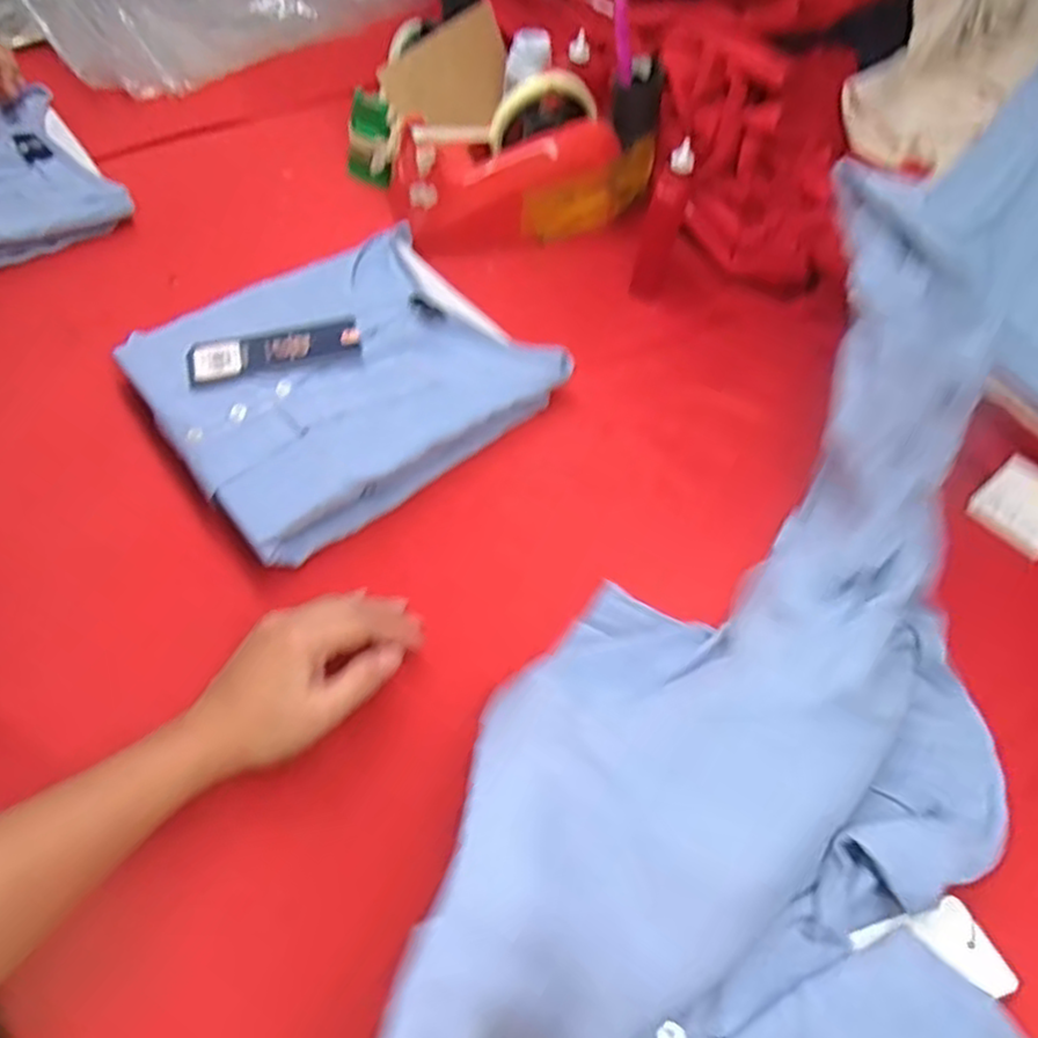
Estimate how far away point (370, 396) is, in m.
0.56
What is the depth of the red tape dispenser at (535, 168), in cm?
66.7
